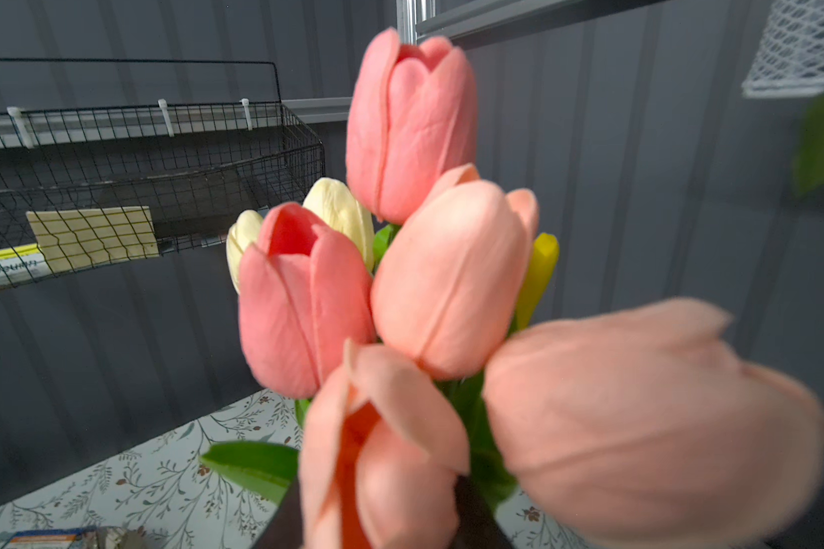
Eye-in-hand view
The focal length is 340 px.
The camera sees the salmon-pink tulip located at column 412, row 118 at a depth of 8 cm.
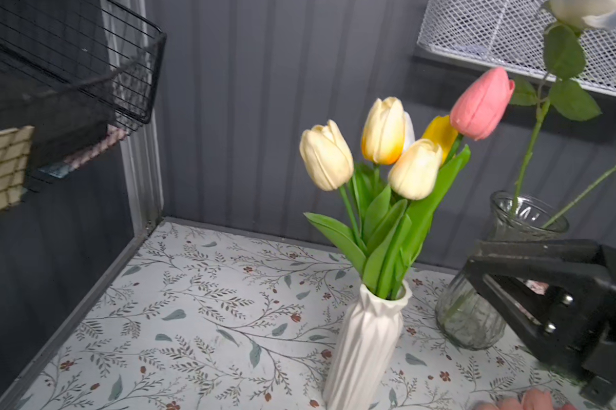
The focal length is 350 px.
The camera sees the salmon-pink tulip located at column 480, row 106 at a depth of 24 cm.
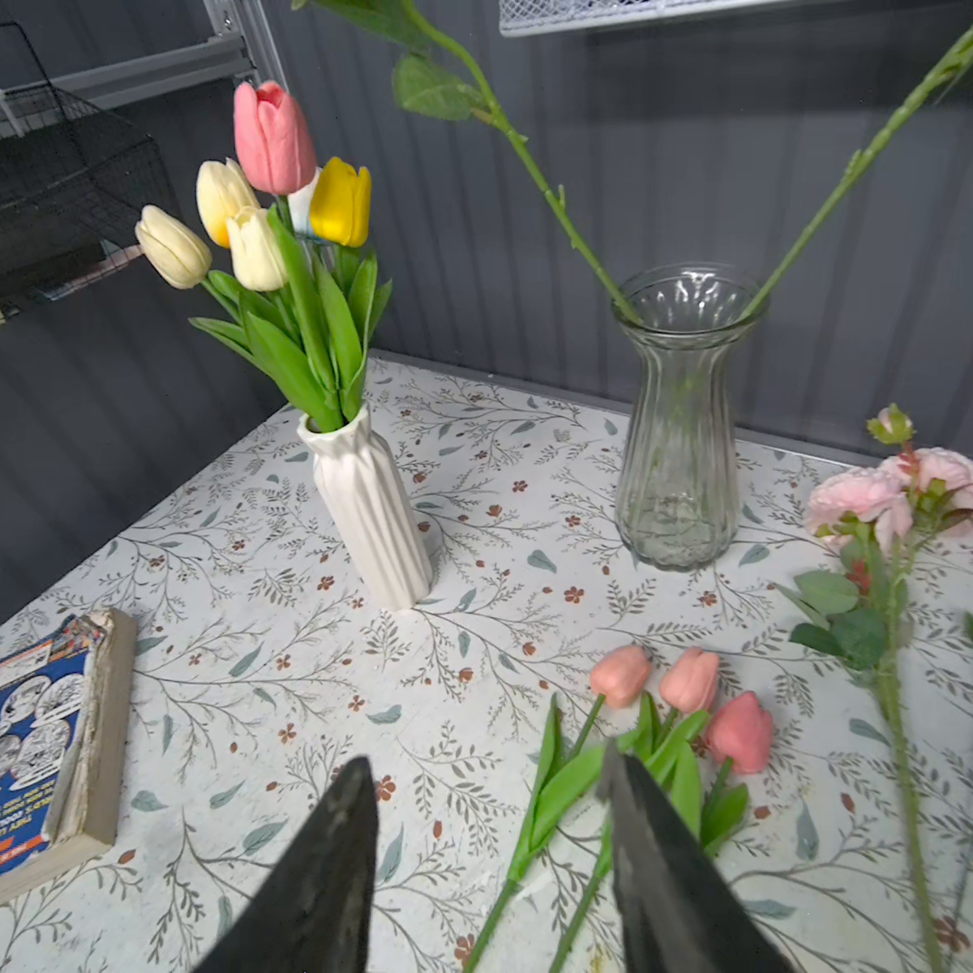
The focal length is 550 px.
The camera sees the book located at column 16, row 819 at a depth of 37 cm.
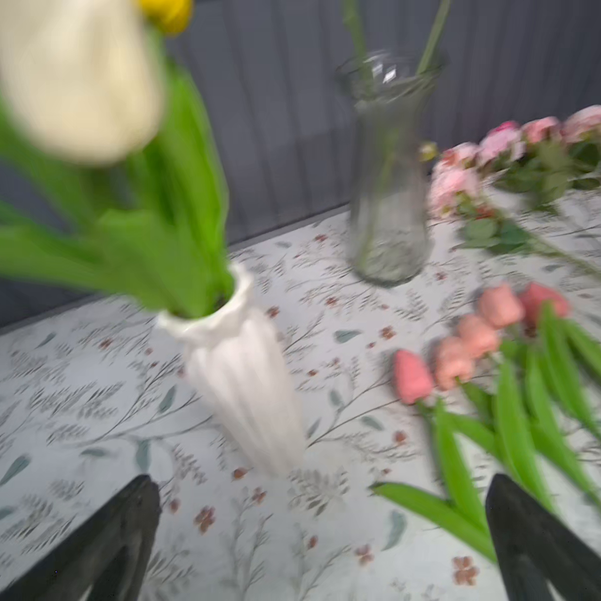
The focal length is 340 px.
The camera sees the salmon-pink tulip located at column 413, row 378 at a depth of 30 cm.
